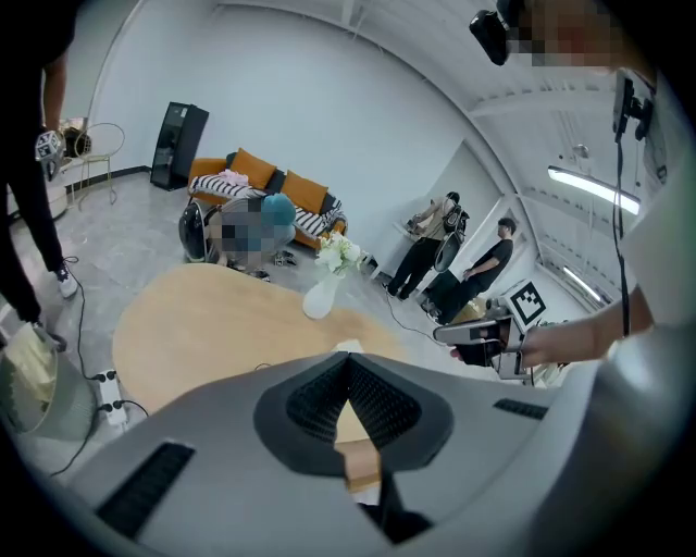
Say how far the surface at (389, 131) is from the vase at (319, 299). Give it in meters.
Measured in 3D, the distance from the surface at (389, 131) to the vase at (319, 299) is 2.3 meters.
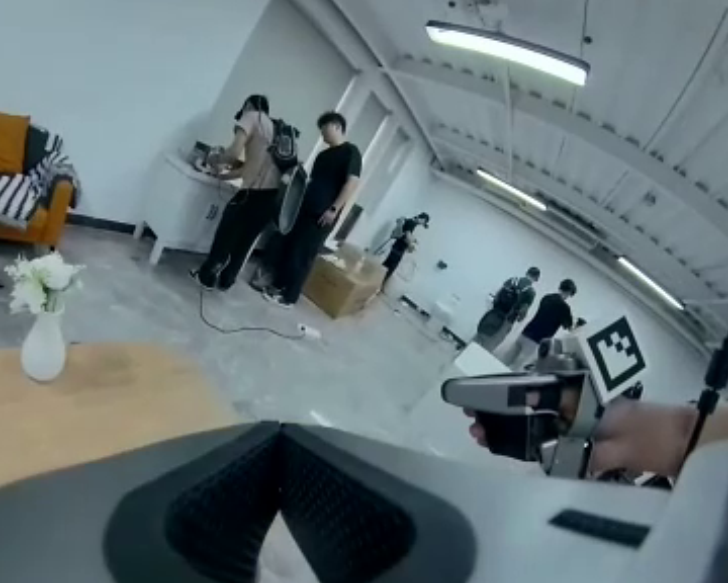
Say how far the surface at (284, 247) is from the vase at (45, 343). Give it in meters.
Measured in 3D, the distance from the surface at (284, 247) to the vase at (45, 343) is 2.4 meters.
